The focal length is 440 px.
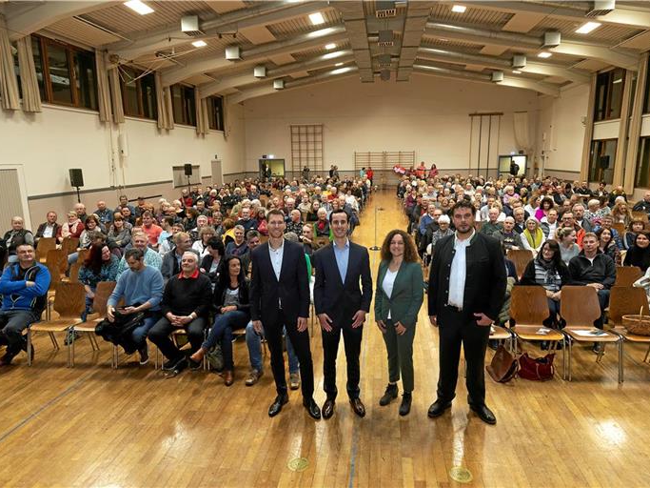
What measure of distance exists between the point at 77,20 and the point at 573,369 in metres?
10.7

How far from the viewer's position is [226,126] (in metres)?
20.7

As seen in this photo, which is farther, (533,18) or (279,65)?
(279,65)

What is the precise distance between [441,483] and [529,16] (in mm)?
11451

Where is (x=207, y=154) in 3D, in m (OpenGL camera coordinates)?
(-4.97, 3.78, -18.69)

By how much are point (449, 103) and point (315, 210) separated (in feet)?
53.9

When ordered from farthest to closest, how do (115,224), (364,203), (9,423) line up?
(364,203)
(115,224)
(9,423)

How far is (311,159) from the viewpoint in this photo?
23.7m

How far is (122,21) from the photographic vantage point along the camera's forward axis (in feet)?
32.3

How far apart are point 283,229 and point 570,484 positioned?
2435 millimetres

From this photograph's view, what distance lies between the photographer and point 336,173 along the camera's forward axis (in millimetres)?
22511

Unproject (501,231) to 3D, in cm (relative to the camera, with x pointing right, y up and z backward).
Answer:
(247, 18, -612)

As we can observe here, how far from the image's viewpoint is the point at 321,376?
13.3ft

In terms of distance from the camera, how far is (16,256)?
15.2 ft

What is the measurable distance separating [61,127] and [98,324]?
311 inches

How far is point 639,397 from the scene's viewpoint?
11.6 ft

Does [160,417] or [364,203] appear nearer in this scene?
[160,417]

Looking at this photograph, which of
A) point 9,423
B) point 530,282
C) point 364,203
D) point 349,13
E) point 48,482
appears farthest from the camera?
point 364,203

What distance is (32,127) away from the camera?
9312mm

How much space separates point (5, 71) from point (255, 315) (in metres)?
8.30

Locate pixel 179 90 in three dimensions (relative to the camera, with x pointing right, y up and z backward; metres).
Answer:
(-5.34, 5.64, -16.15)

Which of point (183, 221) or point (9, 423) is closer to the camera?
point (9, 423)

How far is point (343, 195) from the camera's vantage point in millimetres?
10262
